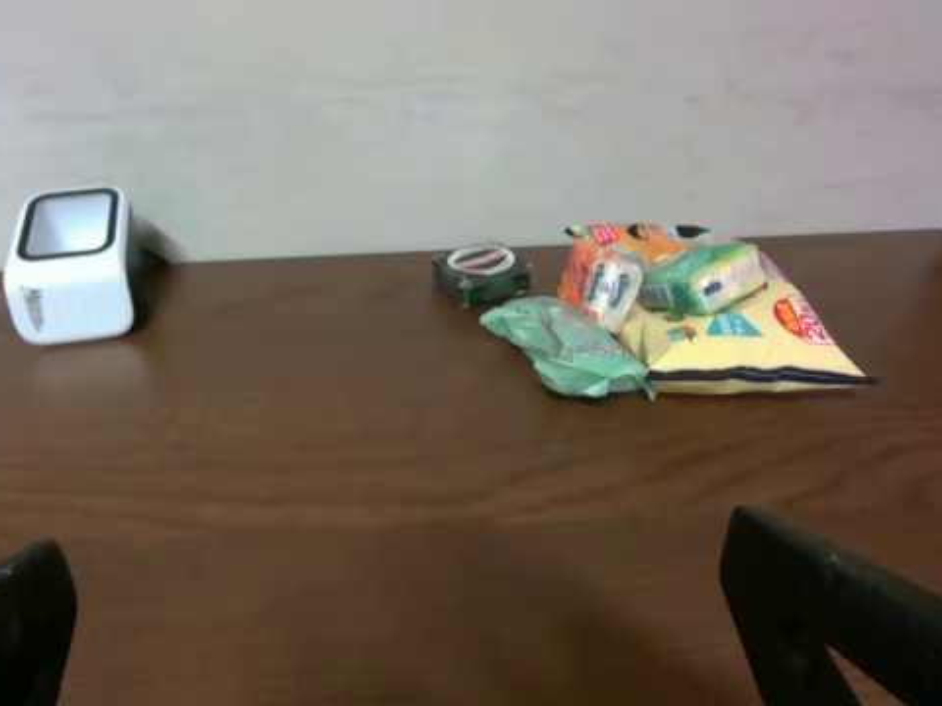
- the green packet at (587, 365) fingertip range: 32.3cm
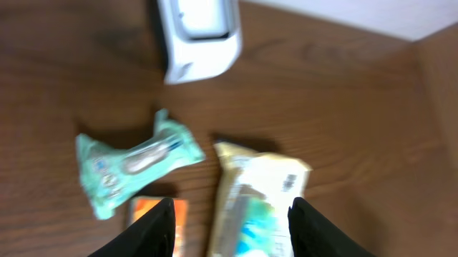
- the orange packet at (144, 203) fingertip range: 15.5cm
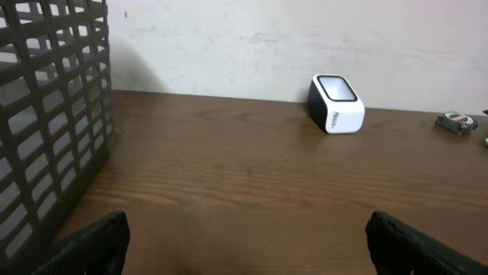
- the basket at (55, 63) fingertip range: 23.3cm
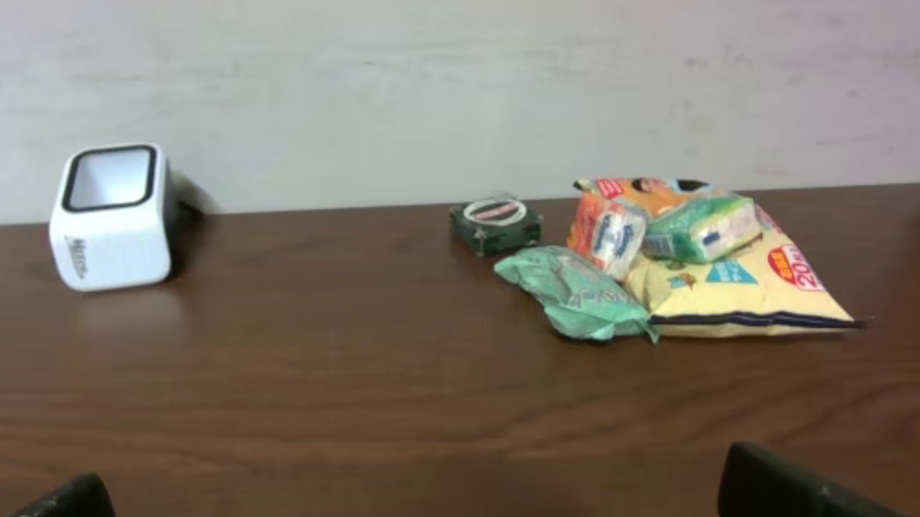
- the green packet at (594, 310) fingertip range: 32.3cm
